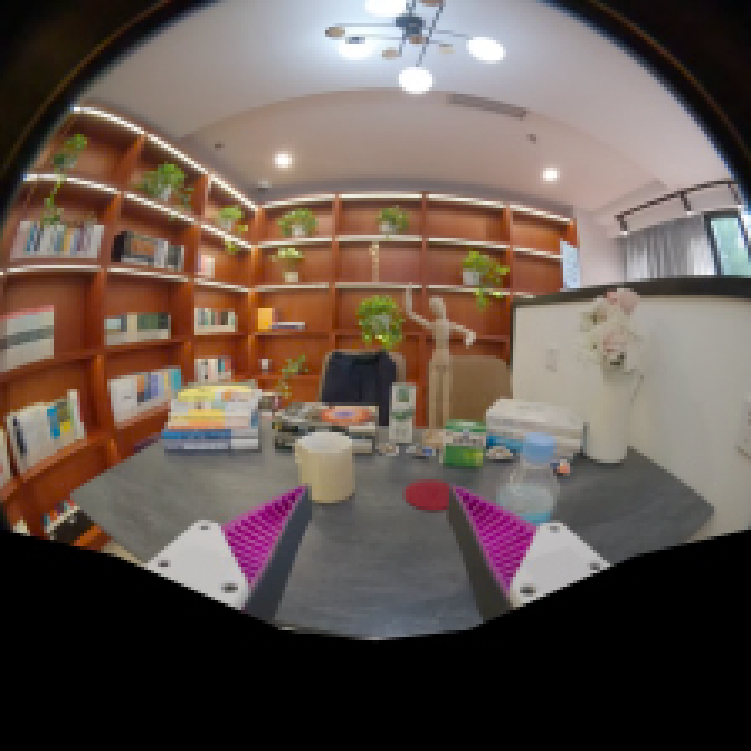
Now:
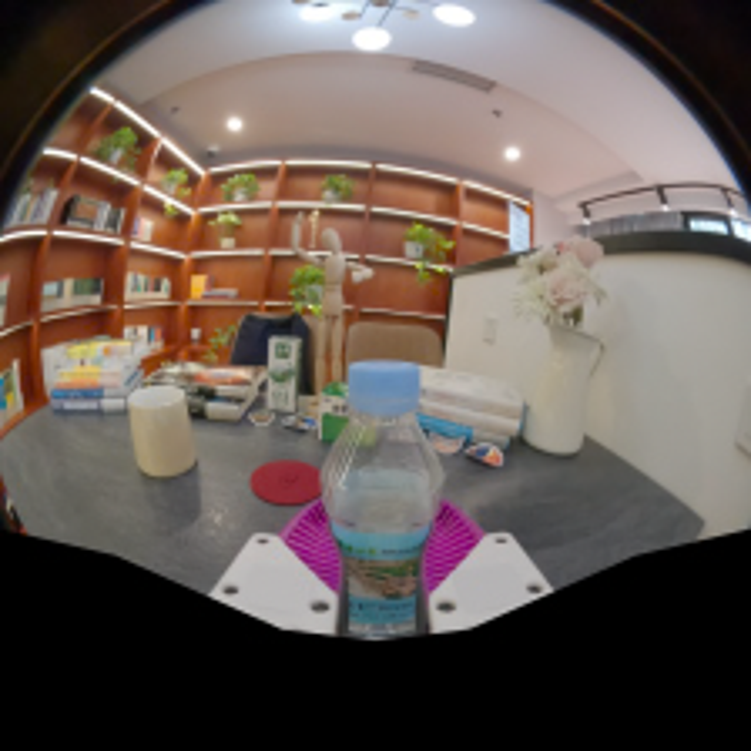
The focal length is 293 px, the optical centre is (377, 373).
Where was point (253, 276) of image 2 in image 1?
[319, 309]
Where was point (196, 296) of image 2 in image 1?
[263, 329]
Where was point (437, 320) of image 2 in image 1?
[498, 342]
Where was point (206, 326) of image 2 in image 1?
[275, 357]
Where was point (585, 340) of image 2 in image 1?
[627, 376]
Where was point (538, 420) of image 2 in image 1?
[594, 439]
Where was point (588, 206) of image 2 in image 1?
[624, 217]
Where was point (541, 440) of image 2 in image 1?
[597, 454]
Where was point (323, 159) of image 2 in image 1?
[375, 192]
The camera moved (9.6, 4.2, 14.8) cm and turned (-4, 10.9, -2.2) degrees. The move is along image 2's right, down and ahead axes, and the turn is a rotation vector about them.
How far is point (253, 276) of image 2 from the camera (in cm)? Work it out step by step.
Match in image 1: (319, 309)
Lens distortion: too large to triangulate
Estimated depth ≈ 231.7 cm
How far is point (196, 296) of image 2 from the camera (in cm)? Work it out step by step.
Match in image 1: (263, 329)
Lens distortion: too large to triangulate
Estimated depth ≈ 218.3 cm
